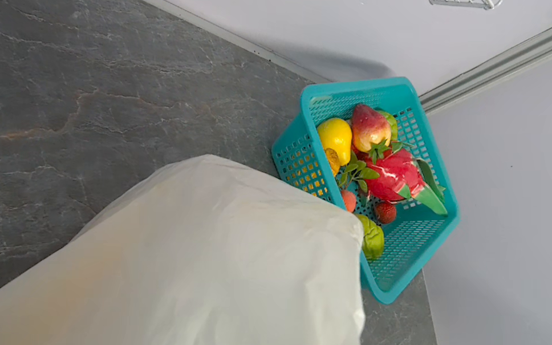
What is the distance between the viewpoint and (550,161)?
0.67 m

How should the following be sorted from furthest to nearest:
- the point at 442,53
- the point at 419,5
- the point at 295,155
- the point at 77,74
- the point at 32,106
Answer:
the point at 442,53
the point at 419,5
the point at 295,155
the point at 77,74
the point at 32,106

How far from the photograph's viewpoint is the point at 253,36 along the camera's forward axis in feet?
1.97

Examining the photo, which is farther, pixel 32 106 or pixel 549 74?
pixel 549 74

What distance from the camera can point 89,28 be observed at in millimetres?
417

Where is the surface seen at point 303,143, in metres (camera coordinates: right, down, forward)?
(0.036, -0.031, 0.467)

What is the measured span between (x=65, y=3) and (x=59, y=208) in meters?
0.20

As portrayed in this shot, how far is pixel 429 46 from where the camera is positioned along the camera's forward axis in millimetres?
688

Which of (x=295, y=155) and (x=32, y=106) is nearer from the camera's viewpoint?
(x=32, y=106)

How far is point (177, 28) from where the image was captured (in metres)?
0.50

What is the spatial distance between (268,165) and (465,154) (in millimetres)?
480

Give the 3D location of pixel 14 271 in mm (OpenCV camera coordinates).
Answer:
(-197, 71, 308)

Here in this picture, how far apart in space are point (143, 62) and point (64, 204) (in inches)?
6.90

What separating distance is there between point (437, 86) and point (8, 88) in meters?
0.75

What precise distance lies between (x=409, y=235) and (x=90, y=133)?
49.0 centimetres

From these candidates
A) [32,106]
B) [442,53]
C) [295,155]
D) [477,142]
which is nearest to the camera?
[32,106]

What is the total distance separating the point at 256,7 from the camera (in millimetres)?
549

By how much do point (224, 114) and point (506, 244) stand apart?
0.58 meters

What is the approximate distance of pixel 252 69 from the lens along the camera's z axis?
0.57m

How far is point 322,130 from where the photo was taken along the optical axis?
1.812 ft

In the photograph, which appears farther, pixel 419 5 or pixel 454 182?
pixel 454 182

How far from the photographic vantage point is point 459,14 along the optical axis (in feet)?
2.03

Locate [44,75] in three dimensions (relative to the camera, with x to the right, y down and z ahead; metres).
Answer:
(-0.205, -0.080, 0.372)
